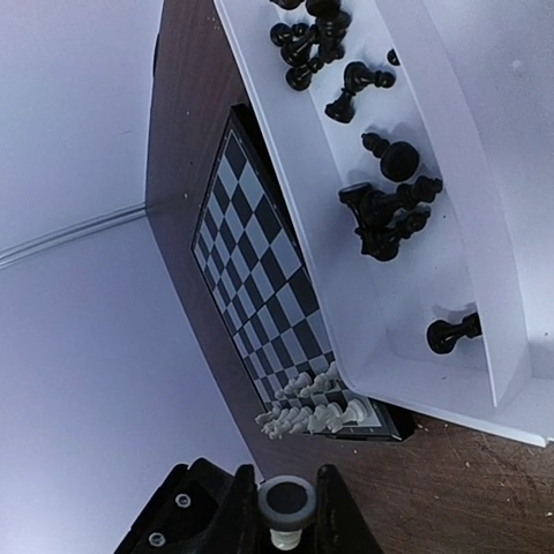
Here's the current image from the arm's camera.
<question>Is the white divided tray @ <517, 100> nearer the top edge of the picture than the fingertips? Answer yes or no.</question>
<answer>yes</answer>
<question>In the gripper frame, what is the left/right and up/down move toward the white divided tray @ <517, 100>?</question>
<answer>right: 8.6 centimeters; up: 9.9 centimeters</answer>
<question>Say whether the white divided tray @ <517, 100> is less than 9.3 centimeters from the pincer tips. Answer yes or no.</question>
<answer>no</answer>
